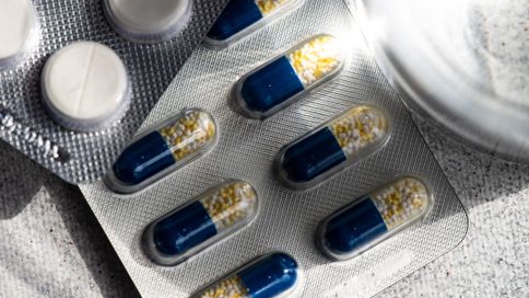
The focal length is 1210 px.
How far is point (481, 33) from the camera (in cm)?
21.0
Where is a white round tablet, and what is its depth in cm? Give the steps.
Pixel: (85, 87)
Endpoints: (57, 50), (114, 122)
Apparent span = √((114 − 57)² + (122 − 50)²) = 92 px
Real span ≈ 1.3 cm
Depth = focal length × real span ÷ apparent span = 1210 × 1.3 ÷ 92 = 17.1 cm
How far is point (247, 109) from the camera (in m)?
0.198
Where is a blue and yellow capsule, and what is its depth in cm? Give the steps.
Pixel: (201, 222)
Endpoints: (147, 253), (255, 192)
Apparent span = √((255 − 147)² + (253 − 192)²) = 124 px
Real span ≈ 2.0 cm
Depth = focal length × real span ÷ apparent span = 1210 × 2.0 ÷ 124 = 19.5 cm
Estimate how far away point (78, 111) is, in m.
0.178
